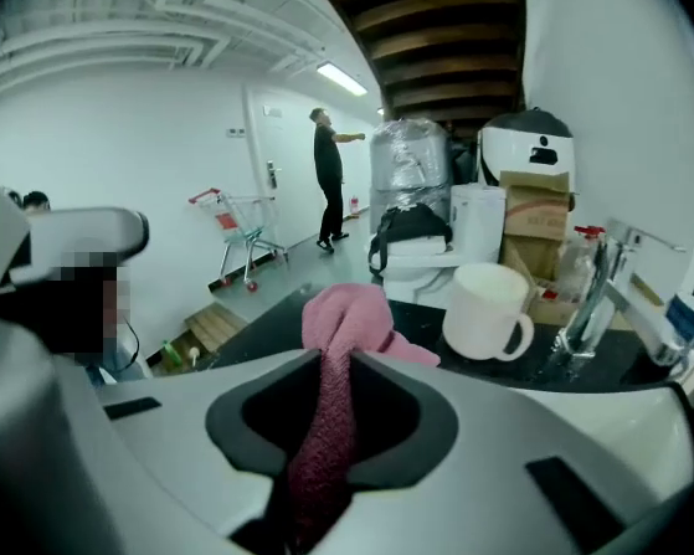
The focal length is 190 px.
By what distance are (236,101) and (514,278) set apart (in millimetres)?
2501

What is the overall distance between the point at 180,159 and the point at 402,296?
2023 millimetres

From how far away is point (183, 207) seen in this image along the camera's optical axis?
4.010 ft

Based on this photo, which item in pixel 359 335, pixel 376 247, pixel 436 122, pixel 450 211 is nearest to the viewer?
pixel 359 335

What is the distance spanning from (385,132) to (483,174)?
64.5 cm

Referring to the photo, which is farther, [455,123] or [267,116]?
[267,116]

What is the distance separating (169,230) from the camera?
1165 millimetres

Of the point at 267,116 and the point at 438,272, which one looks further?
the point at 267,116

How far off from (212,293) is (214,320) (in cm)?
35.3

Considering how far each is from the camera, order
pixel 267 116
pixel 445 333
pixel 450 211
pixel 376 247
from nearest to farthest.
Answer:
pixel 445 333
pixel 376 247
pixel 450 211
pixel 267 116

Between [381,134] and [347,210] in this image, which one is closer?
[381,134]

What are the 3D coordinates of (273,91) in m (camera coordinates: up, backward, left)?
(2.254, -1.568, 0.892)

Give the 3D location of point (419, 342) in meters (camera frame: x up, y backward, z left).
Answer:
(-0.089, -0.244, -0.098)

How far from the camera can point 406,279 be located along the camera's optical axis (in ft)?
3.105

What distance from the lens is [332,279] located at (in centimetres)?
159.7

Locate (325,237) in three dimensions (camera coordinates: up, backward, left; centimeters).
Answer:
(47.1, -218.5, 25.1)

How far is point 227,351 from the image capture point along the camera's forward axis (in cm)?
25.0

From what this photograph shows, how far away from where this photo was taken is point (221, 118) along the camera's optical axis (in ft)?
4.057

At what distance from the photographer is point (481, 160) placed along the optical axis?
87.2cm

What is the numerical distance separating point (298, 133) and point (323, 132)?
0.780m

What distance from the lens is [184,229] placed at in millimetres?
1271

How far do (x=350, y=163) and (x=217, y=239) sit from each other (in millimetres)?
2804

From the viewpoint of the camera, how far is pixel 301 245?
244.4cm
